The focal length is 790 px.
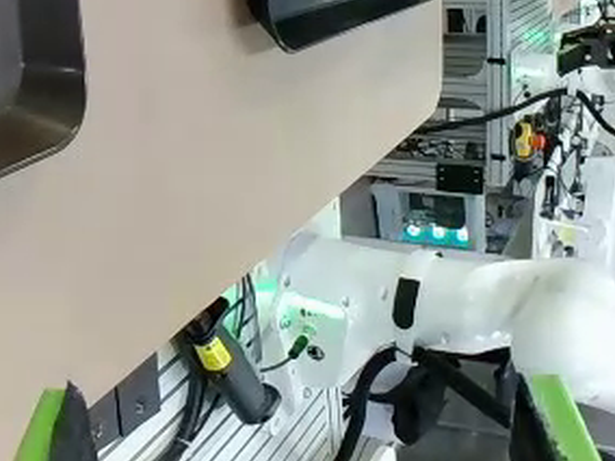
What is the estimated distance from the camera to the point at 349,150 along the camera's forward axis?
0.727m

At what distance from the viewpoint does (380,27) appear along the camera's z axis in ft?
2.509

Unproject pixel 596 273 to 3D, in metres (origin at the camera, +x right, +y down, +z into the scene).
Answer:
(0.323, 0.052, 0.843)

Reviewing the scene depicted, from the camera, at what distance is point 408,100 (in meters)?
0.864

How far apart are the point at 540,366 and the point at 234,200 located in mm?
425

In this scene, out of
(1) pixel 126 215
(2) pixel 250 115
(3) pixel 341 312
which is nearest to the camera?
(1) pixel 126 215

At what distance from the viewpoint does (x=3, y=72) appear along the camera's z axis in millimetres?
335

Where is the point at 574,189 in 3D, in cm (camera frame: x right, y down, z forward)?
(90.9, -13.3, 257.0)

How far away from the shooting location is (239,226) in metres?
0.556

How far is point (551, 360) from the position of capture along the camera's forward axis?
794 millimetres

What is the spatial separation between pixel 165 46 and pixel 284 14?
15.1cm

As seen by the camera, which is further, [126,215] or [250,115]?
[250,115]

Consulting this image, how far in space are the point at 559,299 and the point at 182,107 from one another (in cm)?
50.6

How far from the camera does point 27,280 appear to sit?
0.374 metres

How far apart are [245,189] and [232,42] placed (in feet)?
0.350

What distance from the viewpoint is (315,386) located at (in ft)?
3.219

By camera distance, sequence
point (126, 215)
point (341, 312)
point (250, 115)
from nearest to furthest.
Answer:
point (126, 215)
point (250, 115)
point (341, 312)

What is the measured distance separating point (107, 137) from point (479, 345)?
1.881 ft

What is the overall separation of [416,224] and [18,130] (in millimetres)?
2996

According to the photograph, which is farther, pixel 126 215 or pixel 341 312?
pixel 341 312

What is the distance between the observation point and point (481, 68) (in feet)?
7.605

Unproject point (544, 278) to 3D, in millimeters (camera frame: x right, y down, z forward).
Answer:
(262, 55, 846)
